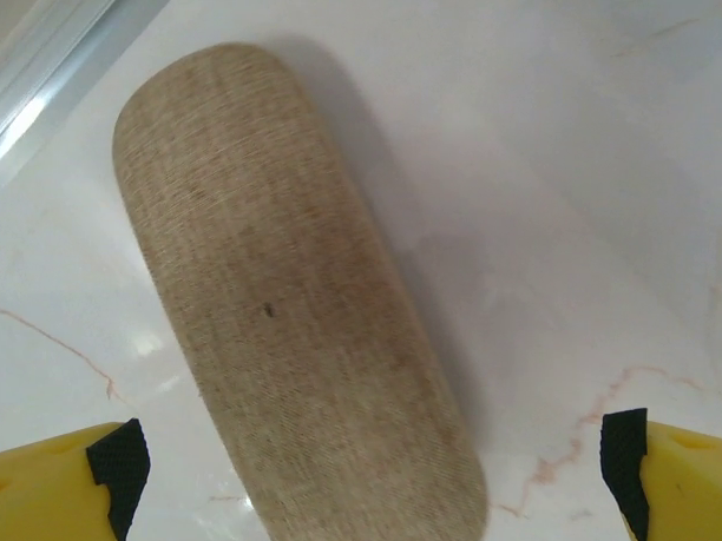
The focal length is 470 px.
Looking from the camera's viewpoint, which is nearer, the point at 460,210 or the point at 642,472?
the point at 642,472

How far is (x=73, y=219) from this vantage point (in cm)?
16.8

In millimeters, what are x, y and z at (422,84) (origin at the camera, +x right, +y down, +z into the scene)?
(20, -59, 147)

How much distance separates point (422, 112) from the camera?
14.7 centimetres

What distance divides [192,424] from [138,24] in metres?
0.143

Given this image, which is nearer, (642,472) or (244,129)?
(642,472)

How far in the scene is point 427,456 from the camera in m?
0.115

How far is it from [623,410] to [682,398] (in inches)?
0.68

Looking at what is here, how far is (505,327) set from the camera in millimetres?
143

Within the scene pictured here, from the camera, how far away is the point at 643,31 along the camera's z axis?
13.6cm

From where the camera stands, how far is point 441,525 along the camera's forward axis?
11.5cm

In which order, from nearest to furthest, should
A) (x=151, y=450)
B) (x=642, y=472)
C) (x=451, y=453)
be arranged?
1. (x=642, y=472)
2. (x=451, y=453)
3. (x=151, y=450)

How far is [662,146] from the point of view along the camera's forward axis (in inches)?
5.33

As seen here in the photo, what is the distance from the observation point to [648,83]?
136 mm

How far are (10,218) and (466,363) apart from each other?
17.3cm

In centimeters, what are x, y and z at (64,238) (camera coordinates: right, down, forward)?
(-10.8, -1.2, 16.8)

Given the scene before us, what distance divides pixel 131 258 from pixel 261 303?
0.239 ft

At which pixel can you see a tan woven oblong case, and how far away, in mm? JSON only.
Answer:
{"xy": [294, 309], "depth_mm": 117}
